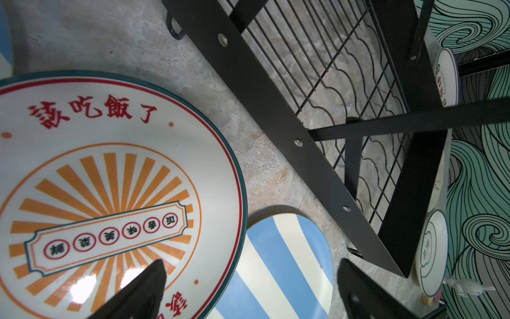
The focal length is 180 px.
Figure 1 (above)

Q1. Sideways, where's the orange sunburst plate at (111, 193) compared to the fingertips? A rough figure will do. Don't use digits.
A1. Four inches to the left

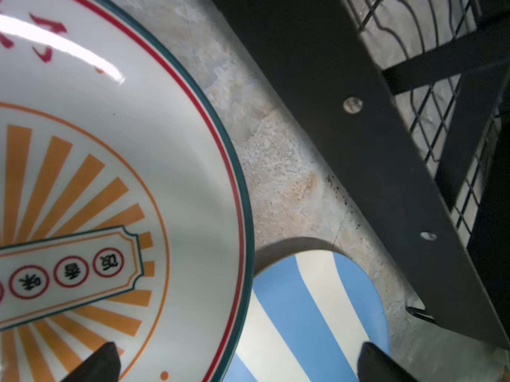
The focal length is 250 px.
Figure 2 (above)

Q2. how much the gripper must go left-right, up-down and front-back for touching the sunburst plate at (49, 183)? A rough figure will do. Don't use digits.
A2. Three inches to the left, two inches up, one inch forward

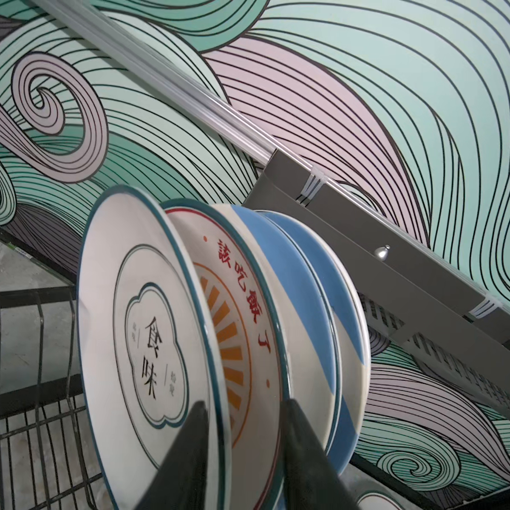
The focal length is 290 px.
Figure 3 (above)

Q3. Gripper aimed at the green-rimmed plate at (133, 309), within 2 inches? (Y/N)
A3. N

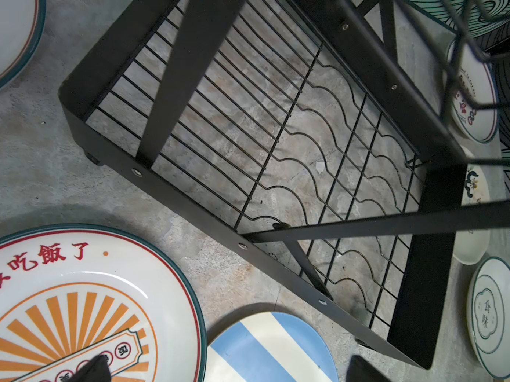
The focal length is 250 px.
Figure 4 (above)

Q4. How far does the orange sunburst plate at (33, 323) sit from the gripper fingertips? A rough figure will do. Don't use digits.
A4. Seven inches

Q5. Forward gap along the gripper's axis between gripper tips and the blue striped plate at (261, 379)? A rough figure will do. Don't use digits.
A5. Four inches

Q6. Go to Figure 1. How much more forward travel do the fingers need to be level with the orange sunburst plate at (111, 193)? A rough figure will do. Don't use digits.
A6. Two inches

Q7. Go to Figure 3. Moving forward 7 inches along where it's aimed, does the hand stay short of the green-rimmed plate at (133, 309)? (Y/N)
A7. N

